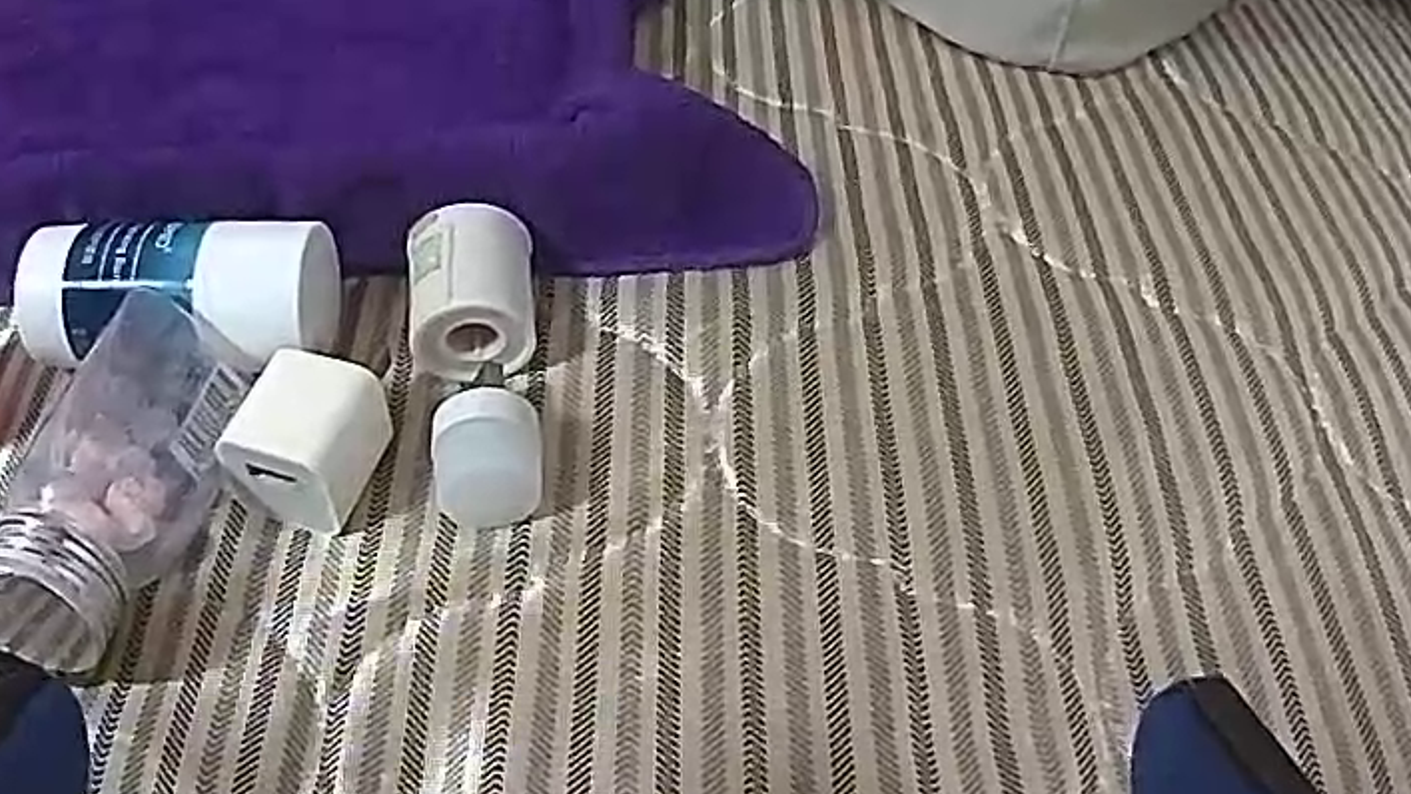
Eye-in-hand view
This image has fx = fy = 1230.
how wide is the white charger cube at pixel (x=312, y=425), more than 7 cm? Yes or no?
no
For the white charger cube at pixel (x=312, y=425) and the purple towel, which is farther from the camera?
the purple towel
